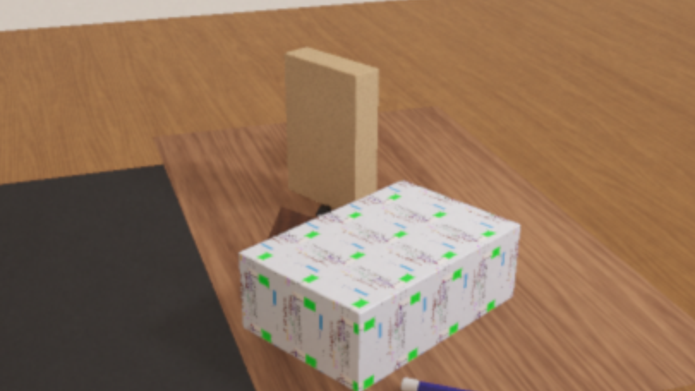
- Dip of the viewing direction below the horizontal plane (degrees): 25
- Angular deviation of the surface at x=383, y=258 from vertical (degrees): 90
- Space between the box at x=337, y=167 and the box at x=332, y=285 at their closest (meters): 0.080
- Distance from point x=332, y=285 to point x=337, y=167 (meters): 0.291
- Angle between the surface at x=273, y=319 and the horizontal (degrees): 90
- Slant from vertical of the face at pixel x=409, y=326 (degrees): 0
